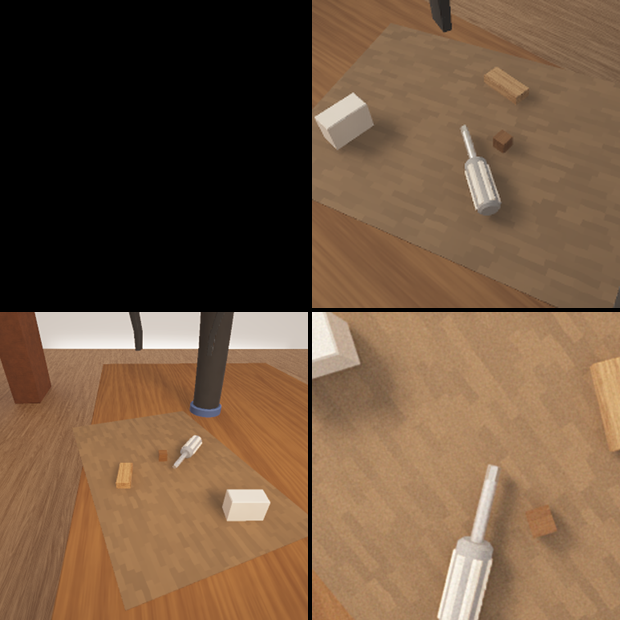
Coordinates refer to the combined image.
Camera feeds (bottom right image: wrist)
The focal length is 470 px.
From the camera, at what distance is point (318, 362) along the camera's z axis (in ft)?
1.005

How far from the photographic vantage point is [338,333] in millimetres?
313

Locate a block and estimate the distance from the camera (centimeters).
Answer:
(618, 403), 30.9 centimeters

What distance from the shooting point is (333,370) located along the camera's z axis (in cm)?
33.9

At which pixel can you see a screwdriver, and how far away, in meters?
(469, 568), 0.315 meters

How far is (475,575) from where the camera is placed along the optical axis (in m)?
0.315

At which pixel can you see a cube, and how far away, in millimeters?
(540, 521), 317 millimeters

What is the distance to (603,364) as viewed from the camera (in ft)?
1.012
